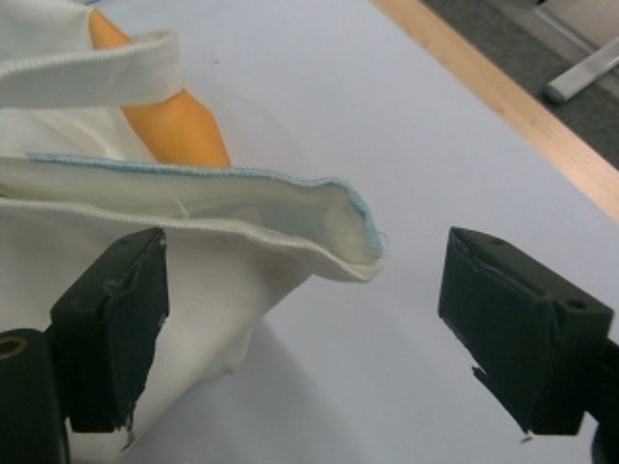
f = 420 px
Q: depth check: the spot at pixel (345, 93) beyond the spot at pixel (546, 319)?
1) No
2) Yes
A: 2) Yes
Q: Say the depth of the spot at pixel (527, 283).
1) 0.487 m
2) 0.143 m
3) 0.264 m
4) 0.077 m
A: 4) 0.077 m
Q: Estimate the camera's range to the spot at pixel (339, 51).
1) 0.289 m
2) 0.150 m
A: 1) 0.289 m
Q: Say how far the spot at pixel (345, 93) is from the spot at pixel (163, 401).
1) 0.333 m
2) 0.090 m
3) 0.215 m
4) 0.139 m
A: 3) 0.215 m
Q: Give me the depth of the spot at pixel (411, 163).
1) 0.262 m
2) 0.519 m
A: 1) 0.262 m
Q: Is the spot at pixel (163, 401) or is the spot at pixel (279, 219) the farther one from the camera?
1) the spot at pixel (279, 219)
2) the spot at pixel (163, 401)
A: 2) the spot at pixel (163, 401)
